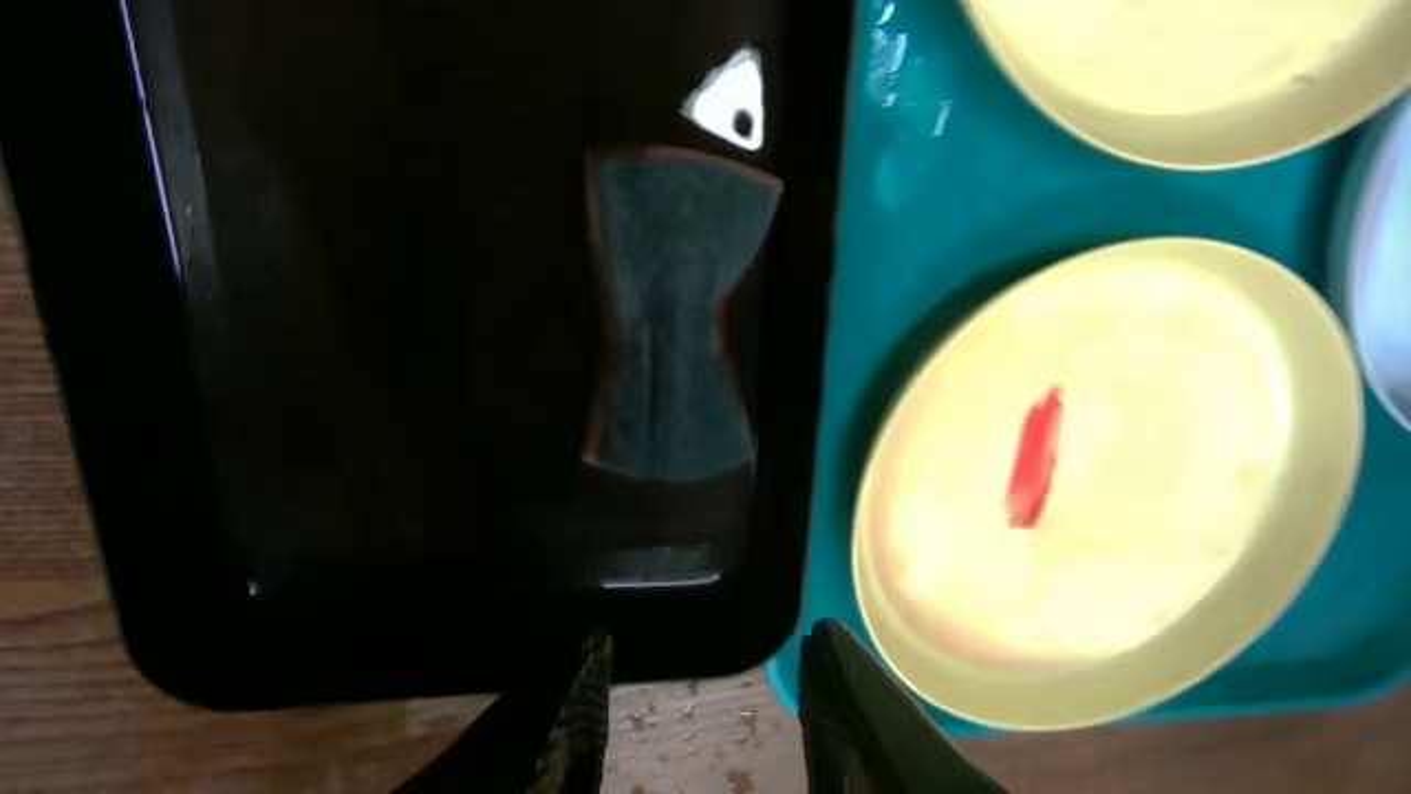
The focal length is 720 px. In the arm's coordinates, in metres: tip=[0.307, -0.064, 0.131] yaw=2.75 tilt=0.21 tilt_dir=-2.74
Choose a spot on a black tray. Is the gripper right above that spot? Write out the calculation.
Black tray: at (300, 197)
Where the gripper would land: (646, 396)
Gap right in the picture ≈ -0.093 m
Gap up in the picture ≈ 0.052 m
Picture right, in the arm's axes = (cos(yaw), sin(yaw)) = (cos(2.75), sin(2.75)) = (-0.924, 0.382)
Picture up, in the arm's axes = (-sin(yaw), cos(yaw)) = (-0.382, -0.924)
Move = gap right × picture right + gap up × picture up = -0.093 × (-0.924, 0.382) + 0.052 × (-0.382, -0.924) = (0.066, -0.084) m
New position = tip + move = (0.307, -0.064) + (0.066, -0.084) = (0.373, -0.148) m
Length of the move = √(0.066² + (-0.084)²) = 0.107 m
Lined up (within 0.02 m)? 0.107 ≥ 0.02, so no
